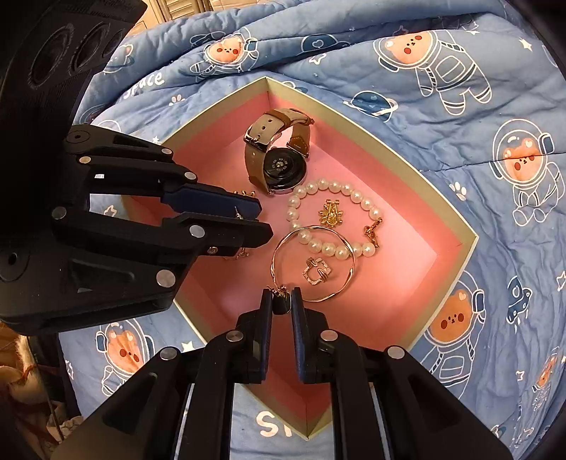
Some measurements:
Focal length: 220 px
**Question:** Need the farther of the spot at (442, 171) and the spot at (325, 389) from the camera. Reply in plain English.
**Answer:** Checking the spot at (442, 171) against the spot at (325, 389), the farther from the camera turns out to be the spot at (442, 171).

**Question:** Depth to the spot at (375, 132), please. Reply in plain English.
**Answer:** Seen from the camera, the spot at (375, 132) lies at a depth of 17.2 cm.

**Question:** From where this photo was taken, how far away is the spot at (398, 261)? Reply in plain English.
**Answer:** From where the picture was taken, the spot at (398, 261) is about 13.9 cm away.

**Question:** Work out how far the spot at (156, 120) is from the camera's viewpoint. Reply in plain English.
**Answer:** From the viewpoint of this photo, the spot at (156, 120) is 19.2 cm away.

